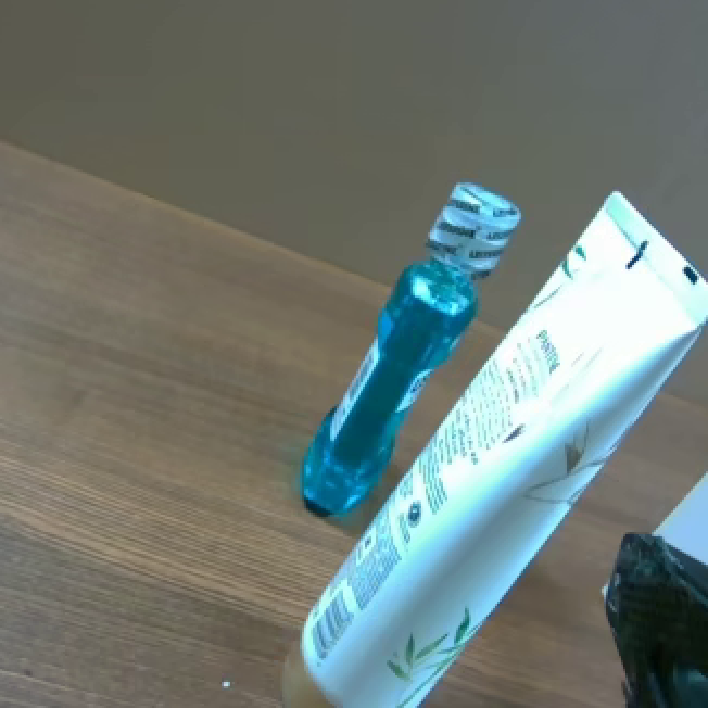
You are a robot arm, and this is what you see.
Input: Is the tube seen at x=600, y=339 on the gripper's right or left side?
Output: Right
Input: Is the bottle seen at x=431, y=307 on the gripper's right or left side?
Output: Right
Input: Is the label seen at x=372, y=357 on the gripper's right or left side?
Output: Right
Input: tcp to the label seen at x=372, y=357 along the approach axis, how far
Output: Roughly 0.220 m
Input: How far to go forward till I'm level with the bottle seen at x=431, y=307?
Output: Roughly 0.204 m
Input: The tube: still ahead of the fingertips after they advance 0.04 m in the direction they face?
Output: Yes
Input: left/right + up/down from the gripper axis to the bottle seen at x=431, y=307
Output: 0.067 m right / 0.057 m down
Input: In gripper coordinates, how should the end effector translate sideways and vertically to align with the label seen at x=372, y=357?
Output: 0.046 m right / 0.090 m down
